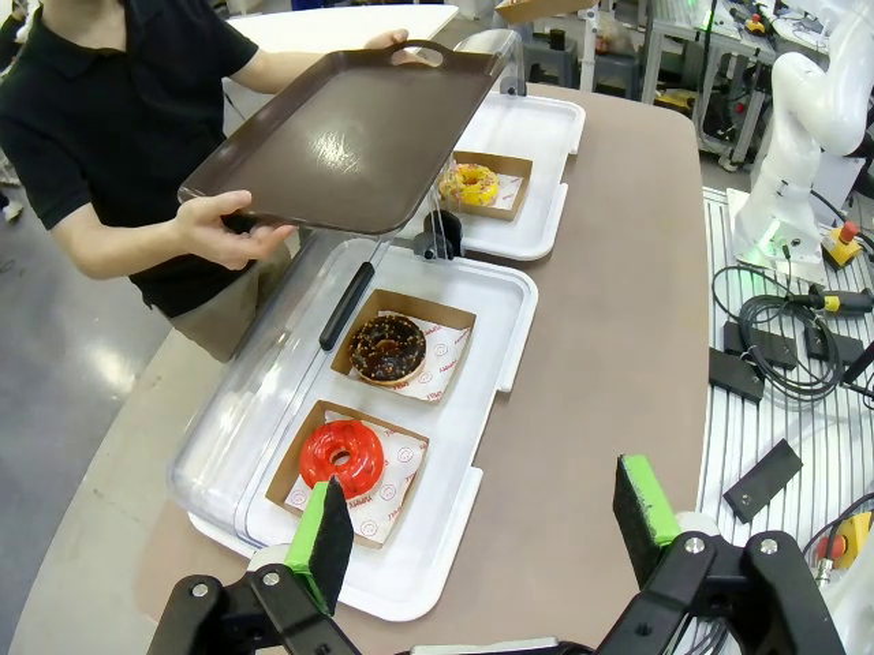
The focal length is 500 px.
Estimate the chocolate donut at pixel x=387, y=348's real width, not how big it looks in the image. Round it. approx. 9 centimeters
